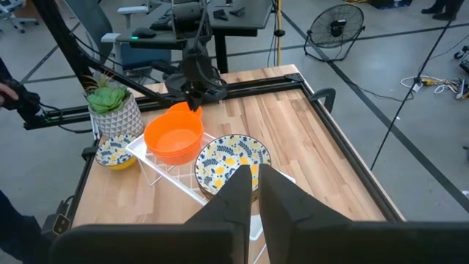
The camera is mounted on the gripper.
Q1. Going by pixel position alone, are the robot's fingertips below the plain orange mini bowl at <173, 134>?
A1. Yes

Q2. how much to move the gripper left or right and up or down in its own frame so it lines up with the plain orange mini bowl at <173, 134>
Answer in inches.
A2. 5.6 in left / 5.2 in down

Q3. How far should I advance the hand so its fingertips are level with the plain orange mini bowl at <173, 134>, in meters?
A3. 0.395 m

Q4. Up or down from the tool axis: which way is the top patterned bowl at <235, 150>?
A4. Down

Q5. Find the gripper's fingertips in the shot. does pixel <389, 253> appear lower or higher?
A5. Lower

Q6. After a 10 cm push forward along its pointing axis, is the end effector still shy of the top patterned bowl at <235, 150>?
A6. Yes

